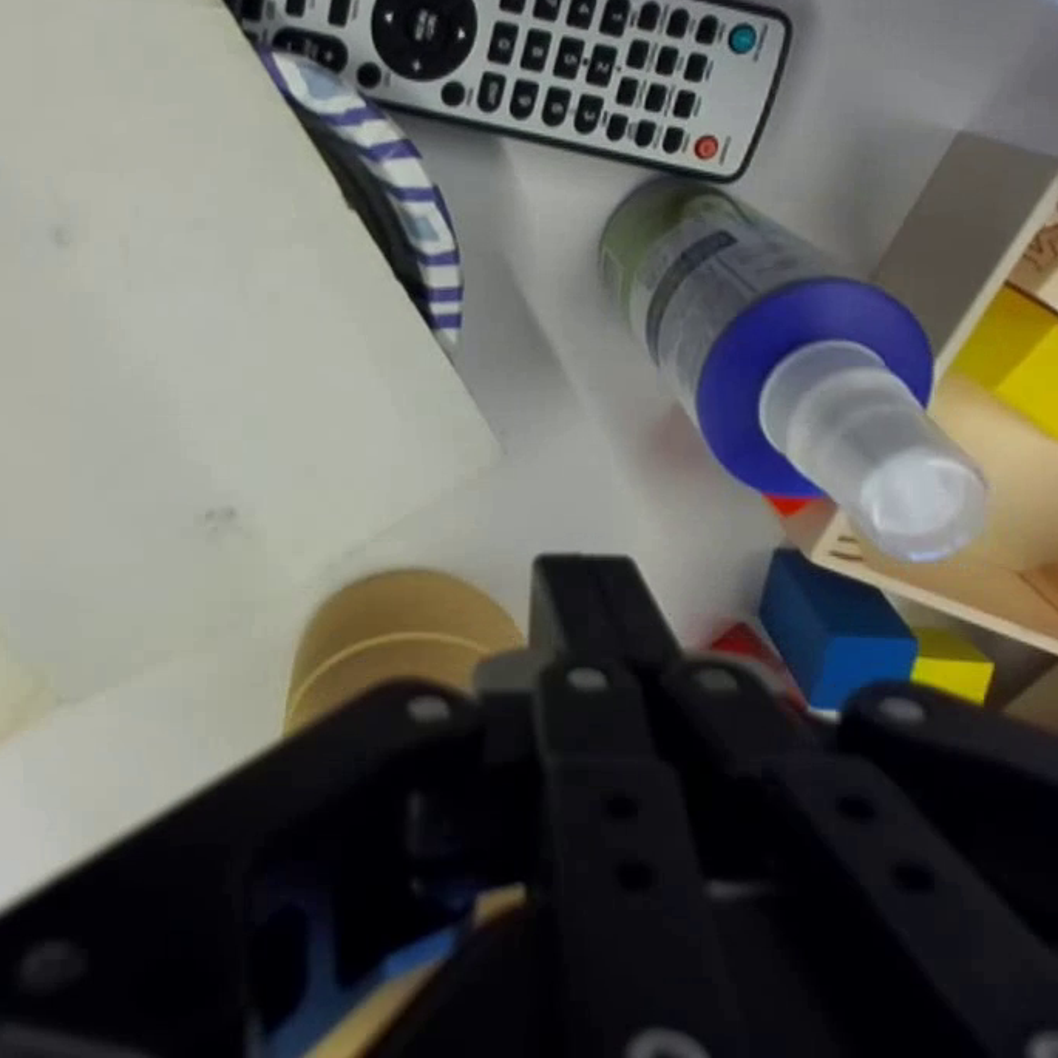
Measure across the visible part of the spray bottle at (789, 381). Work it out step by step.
True span ≈ 5.3 cm
Edge pixels: (731, 475), (853, 280)
Apparent span = √((853 - 731)² + (475 - 280)²) = 230 px
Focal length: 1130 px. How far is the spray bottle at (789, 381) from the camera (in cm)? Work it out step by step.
Distance from the camera = focal length · true span / apparent span = 1130 · 5.3 / 230 = 26.0 cm
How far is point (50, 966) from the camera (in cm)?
8.5
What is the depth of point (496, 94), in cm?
33.3
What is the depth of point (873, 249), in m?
0.380
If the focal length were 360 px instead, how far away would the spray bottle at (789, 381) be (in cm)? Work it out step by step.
Distance from the camera = focal length · true span / apparent span = 360 · 5.3 / 230 = 8.3 cm
